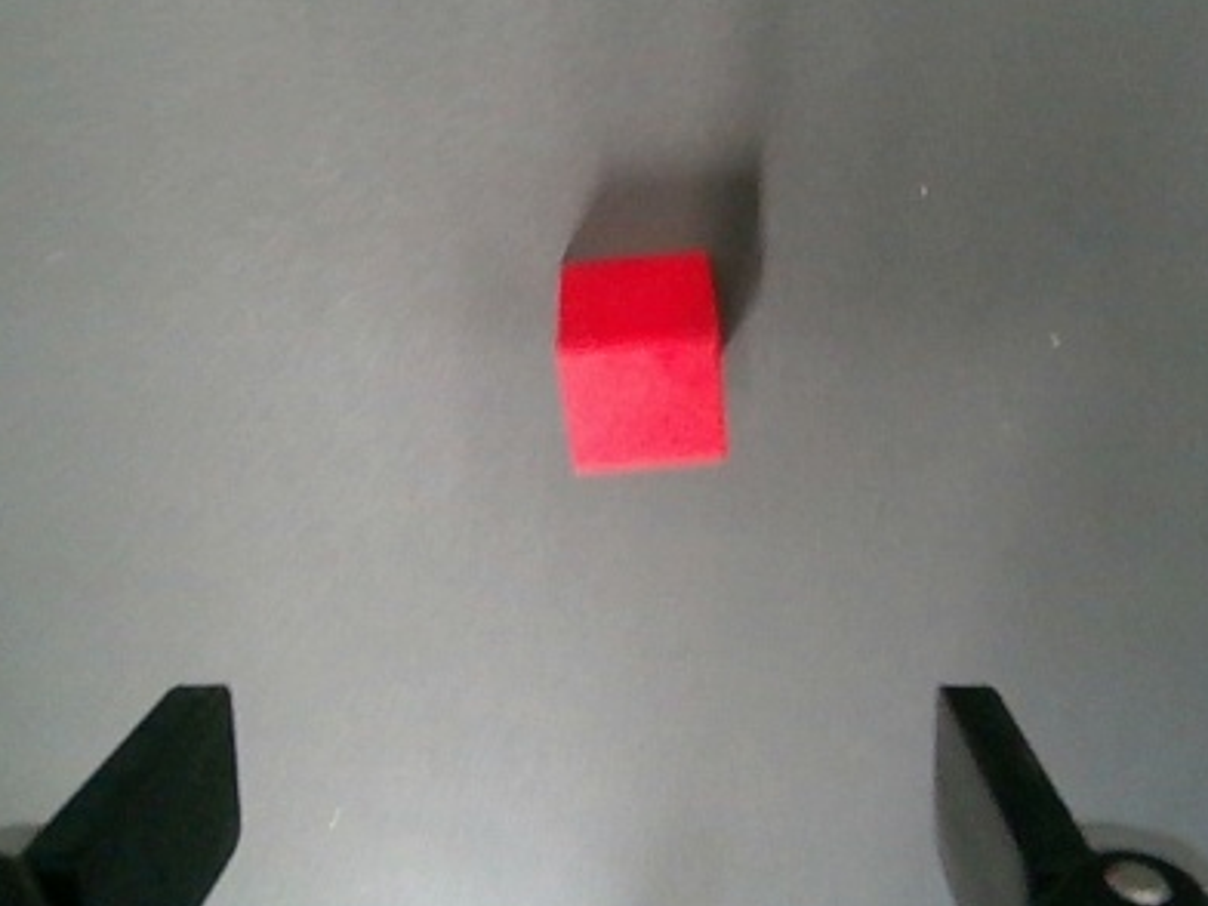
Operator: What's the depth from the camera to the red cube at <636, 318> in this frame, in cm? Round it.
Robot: 26
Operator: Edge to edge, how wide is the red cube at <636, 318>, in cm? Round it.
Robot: 3
